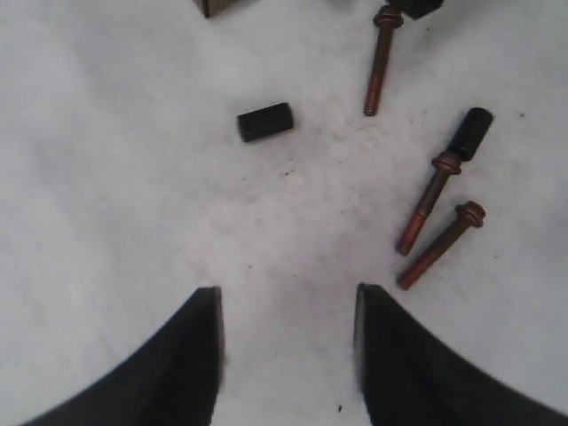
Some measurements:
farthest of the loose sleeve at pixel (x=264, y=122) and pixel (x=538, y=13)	pixel (x=538, y=13)
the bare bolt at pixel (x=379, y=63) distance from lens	29.6 centimeters
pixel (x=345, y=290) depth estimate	28.0 centimeters
